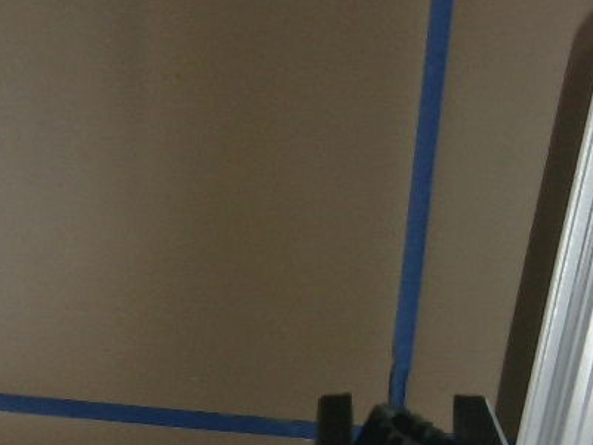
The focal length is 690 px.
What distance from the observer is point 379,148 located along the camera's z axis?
314mm

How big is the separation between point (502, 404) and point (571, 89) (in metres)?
0.159

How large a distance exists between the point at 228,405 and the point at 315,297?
73mm

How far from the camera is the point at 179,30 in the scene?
1.012 feet

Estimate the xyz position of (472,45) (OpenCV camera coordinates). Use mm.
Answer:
(78, -79, 298)

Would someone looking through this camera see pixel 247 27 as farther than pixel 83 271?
No

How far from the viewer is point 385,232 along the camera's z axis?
0.325 m

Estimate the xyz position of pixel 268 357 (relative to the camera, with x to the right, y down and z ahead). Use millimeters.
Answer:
(-14, 67, 347)

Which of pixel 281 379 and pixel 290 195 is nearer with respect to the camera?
pixel 290 195

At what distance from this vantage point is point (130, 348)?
1.154 feet

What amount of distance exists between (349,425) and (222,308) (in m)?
0.209

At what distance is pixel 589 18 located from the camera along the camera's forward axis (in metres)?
0.291

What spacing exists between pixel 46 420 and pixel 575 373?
268mm

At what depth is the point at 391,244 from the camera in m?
0.326

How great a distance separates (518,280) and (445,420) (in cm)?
8.2

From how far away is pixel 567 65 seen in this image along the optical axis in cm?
29.7

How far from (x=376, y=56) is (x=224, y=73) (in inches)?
2.72

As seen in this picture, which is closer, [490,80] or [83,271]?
[490,80]

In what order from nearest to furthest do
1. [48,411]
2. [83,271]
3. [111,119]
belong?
[111,119] < [83,271] < [48,411]

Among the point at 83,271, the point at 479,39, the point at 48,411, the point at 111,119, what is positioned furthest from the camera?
the point at 48,411

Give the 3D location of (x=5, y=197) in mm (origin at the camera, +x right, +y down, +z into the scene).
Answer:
(-137, -12, 337)

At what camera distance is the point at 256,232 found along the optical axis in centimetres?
33.0

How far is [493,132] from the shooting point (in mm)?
308
